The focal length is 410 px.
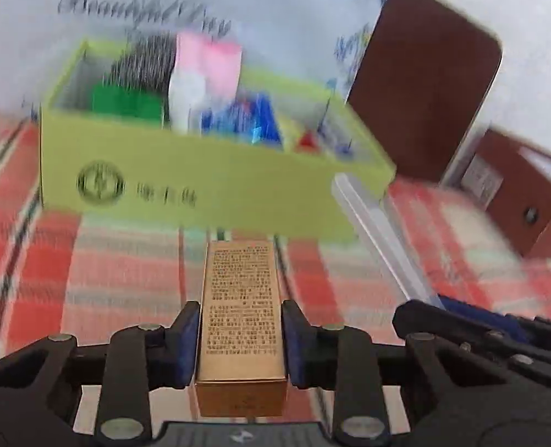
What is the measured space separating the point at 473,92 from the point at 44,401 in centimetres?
57.7

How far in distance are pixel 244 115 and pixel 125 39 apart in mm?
168

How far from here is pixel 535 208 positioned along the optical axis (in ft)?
1.557

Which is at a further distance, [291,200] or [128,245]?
[291,200]

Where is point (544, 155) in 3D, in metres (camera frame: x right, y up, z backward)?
(0.511, 0.123, -0.643)

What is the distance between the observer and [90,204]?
28.8 cm

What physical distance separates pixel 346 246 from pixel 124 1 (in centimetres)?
31.6

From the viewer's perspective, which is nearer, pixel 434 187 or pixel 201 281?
pixel 201 281

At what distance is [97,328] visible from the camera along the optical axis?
9.07 inches

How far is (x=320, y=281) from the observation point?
0.335 metres

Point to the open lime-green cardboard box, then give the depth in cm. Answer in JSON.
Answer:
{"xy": [203, 179], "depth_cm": 29.5}

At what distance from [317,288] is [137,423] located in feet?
0.898

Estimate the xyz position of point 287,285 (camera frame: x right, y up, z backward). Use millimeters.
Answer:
(10, -49, -320)

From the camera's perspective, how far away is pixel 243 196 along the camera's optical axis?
0.315m

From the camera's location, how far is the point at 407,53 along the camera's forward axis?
439 millimetres

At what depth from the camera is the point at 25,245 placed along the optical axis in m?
0.250

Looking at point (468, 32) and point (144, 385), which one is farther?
point (468, 32)

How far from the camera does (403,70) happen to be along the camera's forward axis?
0.453 metres
